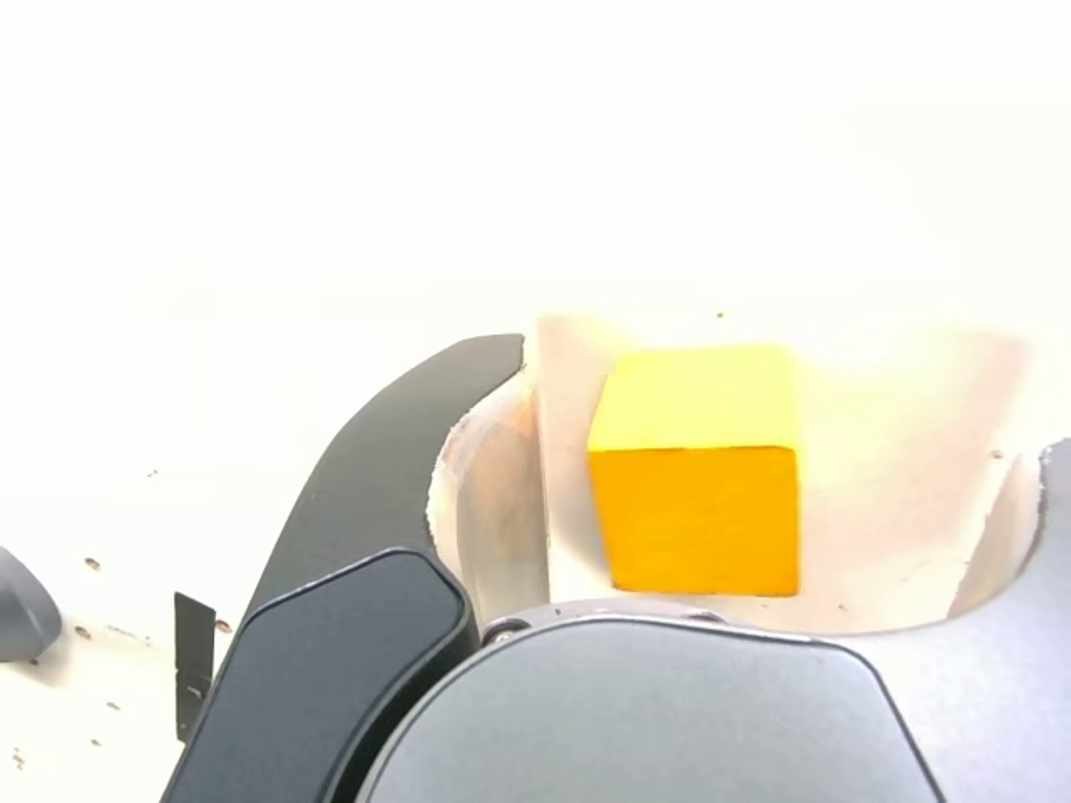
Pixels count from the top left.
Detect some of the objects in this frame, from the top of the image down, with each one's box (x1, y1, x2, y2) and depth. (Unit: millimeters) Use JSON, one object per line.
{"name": "yellow cube", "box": [587, 345, 800, 596], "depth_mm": 123}
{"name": "black tape strip", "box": [174, 592, 216, 743], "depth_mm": 292}

